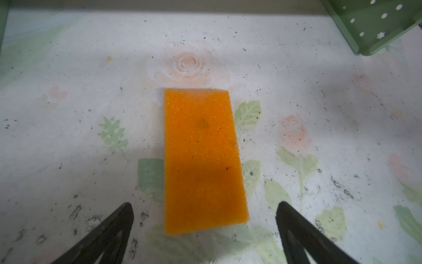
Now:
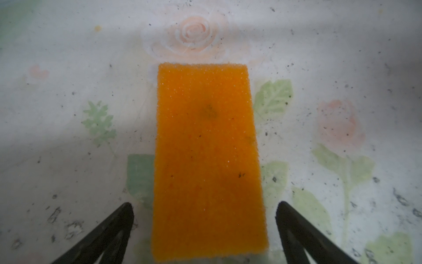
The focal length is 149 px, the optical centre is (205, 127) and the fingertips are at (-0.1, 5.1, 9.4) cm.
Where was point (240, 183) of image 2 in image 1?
[227, 174]
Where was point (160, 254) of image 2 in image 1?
[172, 229]
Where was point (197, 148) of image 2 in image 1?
[195, 150]
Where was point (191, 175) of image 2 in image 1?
[192, 170]
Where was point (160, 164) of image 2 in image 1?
[169, 163]
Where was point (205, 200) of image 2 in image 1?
[203, 187]
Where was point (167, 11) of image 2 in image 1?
[166, 47]
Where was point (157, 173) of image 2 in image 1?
[167, 170]
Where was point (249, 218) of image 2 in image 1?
[235, 198]
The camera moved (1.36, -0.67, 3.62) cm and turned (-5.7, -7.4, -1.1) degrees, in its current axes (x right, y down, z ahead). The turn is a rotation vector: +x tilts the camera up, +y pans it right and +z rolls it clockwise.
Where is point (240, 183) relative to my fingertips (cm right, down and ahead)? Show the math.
In image 1: (227, 174)
Lens distortion: small
With the camera's turn undone = (227, 174) rotated by (5.7, 7.4, 1.1) degrees = (246, 160)
Shift in y = 160 - 183 = -23 px
Pixels from centre = 160 - 127 = 33 px
Depth = (focal length · move down - pixels from centre · move ahead) / shift = (149 · (-0.67) - 33 · 3.62) / (-23) = (-99.83 - 119.46) / (-23) = -219.29 / (-23) = 9.5 cm
Right of the camera ≈ 2.2 cm
Down from the camera ≈ 3.4 cm
From the fingertips = (right, down, depth) - fingertips = (2.2, 3.4, 9.5) - (-0.1, 5.1, 9.4) = (2.3, -1.7, 0.1) cm
Would closing now pinch that exact spot? maybe
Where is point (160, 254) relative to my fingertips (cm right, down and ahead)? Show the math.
In image 1: (172, 229)
Lens distortion: small
With the camera's turn undone = (172, 229) rotated by (5.7, 7.4, 1.1) degrees = (191, 206)
Shift in y = 206 - 254 = -48 px
Pixels from centre = 206 - 127 = 79 px
Depth = (focal length · move down - pixels from centre · move ahead) / shift = (149 · (-0.67) - 79 · 3.62) / (-48) = (-99.83 - 285.98) / (-48) = -385.81 / (-48) = 8.0 cm
Right of the camera ≈ -2.5 cm
Down from the camera ≈ 6.5 cm
From the fingertips = (right, down, depth) - fingertips = (-2.5, 6.5, 8.0) - (-0.1, 5.1, 9.4) = (-2.4, 1.4, -1.4) cm
Would closing now pinch that exact spot? maybe
